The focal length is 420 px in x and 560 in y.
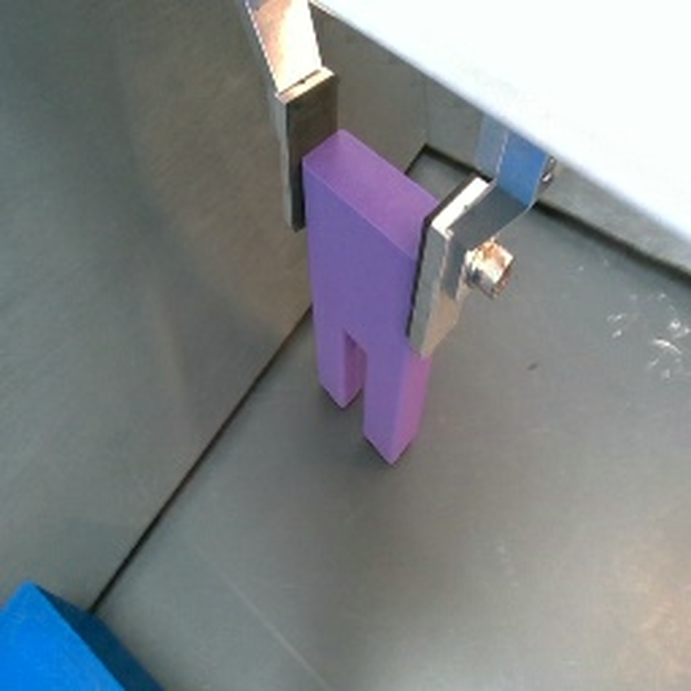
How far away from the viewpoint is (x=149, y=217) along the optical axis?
18.9 cm

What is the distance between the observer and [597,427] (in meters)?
0.212

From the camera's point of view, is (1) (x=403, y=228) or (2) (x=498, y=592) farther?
(2) (x=498, y=592)

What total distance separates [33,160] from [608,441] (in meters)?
0.273

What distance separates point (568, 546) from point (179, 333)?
190 millimetres

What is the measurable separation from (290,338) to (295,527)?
0.268 feet

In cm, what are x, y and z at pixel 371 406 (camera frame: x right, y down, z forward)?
(1.6, 2.0, 19.6)

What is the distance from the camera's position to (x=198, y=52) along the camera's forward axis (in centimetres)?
20.5

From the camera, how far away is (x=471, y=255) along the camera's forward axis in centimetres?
10.5

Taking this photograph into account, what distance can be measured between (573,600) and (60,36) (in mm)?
275

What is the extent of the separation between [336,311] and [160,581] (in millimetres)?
117

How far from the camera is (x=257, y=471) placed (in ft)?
0.675

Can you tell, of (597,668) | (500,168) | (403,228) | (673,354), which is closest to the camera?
(500,168)

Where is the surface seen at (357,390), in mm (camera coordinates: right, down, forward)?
(11, 16, 219)

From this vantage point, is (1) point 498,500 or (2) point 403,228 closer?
(2) point 403,228

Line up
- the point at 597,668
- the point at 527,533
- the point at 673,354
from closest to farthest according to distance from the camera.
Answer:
the point at 597,668 < the point at 527,533 < the point at 673,354

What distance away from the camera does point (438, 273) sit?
0.373 feet

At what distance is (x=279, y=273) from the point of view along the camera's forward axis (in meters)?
0.230

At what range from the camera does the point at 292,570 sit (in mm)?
184

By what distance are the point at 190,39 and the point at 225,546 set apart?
0.594 ft

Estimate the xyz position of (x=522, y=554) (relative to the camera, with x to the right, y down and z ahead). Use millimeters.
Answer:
(82, 68, 185)

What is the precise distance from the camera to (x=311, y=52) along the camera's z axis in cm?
14.1

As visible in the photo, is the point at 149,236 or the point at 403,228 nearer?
the point at 403,228
